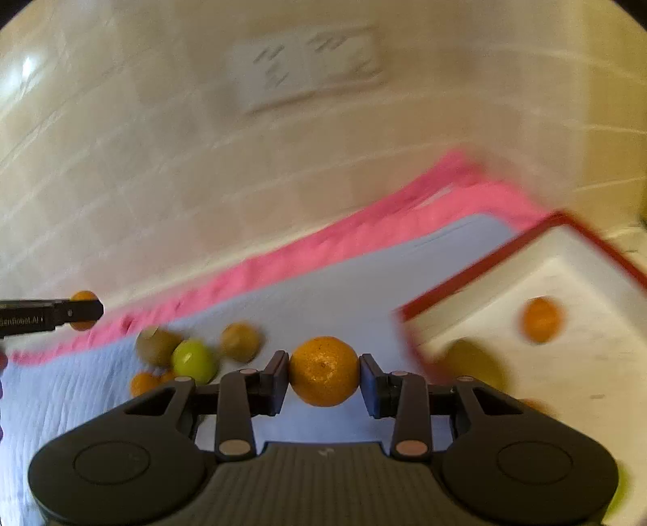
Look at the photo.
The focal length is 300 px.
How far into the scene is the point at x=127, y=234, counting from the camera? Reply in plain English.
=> The point at x=127, y=234 sits about 14.4 inches away.
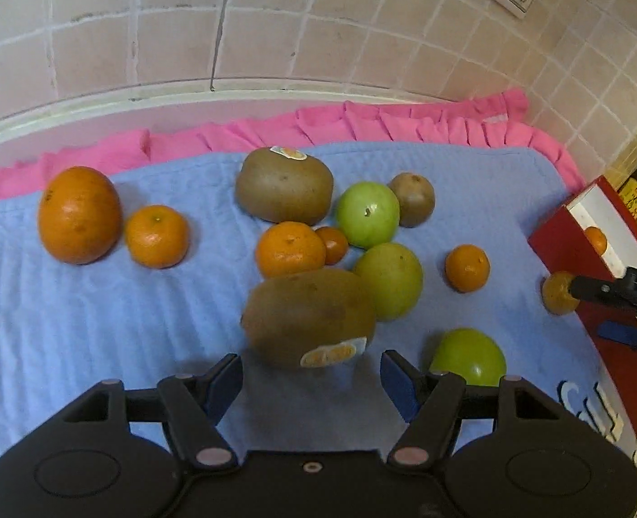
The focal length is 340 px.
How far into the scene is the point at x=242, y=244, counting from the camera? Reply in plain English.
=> The point at x=242, y=244 sits about 8.3 inches away.
